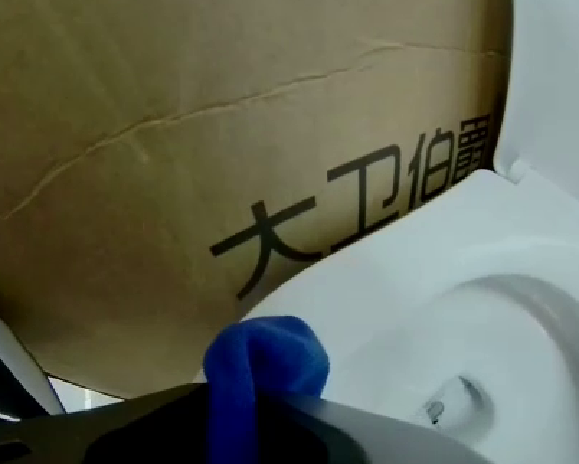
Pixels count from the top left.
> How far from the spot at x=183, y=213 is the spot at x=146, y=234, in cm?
2.7cm
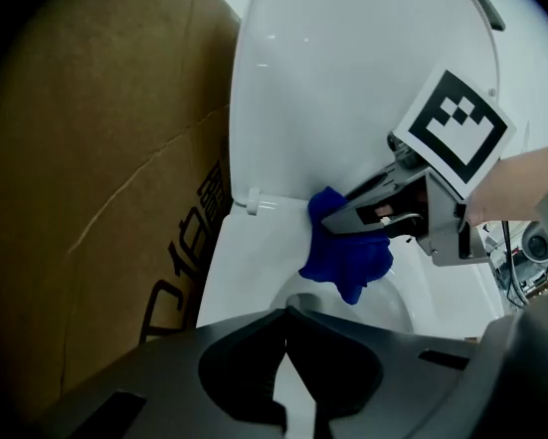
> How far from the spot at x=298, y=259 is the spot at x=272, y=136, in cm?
14.3cm
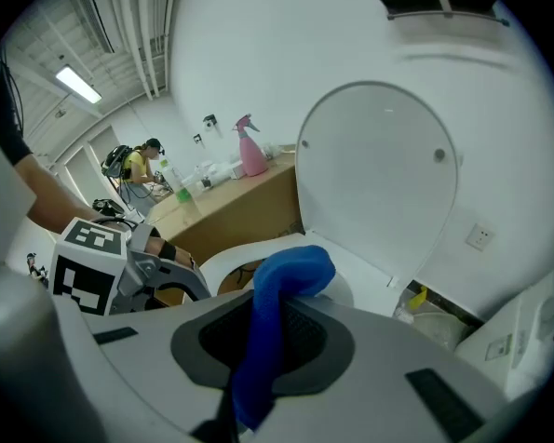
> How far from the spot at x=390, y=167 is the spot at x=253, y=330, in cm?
28.9cm
